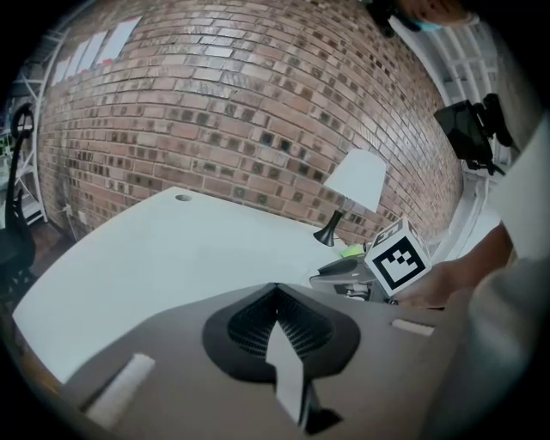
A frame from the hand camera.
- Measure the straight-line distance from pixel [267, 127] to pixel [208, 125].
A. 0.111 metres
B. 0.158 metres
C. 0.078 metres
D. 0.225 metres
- D. 0.225 metres
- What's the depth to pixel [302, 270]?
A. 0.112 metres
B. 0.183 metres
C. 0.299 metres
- C. 0.299 metres
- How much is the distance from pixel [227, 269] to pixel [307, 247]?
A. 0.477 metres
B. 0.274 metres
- B. 0.274 metres
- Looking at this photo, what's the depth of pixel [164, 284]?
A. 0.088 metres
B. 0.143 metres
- B. 0.143 metres
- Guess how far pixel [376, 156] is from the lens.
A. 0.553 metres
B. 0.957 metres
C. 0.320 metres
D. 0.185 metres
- C. 0.320 metres
